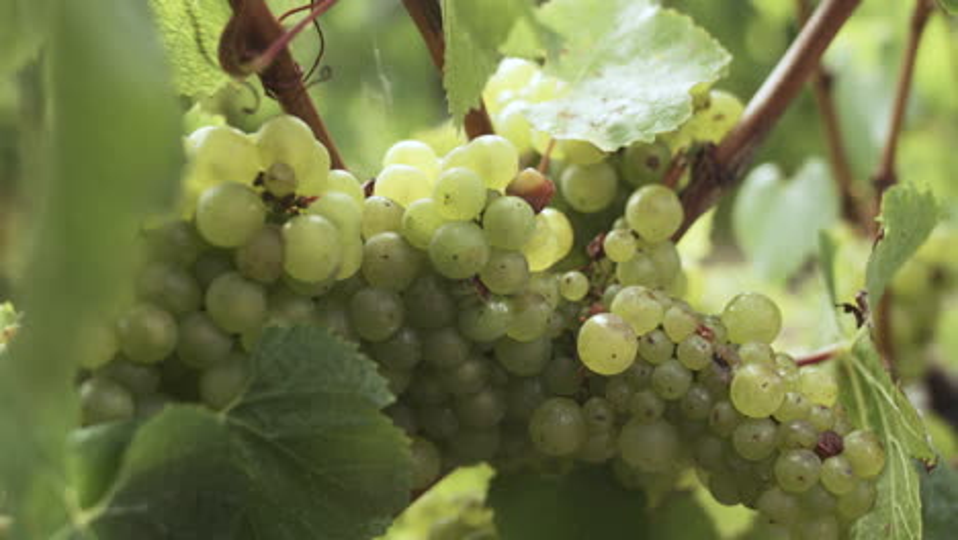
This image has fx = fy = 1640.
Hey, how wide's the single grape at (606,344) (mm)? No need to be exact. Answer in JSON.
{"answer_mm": 13}
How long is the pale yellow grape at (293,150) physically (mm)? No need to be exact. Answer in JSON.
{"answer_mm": 17}
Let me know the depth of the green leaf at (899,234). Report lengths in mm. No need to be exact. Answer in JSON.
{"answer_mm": 401}
